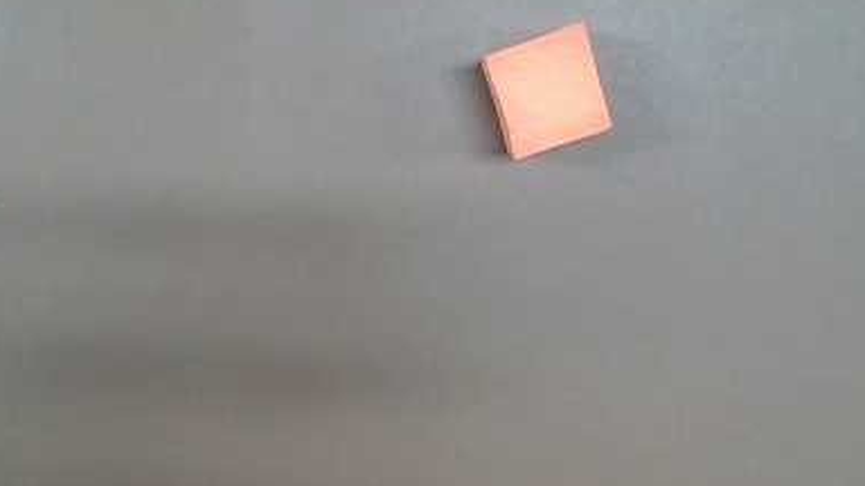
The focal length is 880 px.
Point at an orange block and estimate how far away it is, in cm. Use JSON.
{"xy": [546, 91], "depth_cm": 50.7}
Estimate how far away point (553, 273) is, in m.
0.581
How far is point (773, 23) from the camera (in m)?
0.535
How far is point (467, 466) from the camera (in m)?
0.618
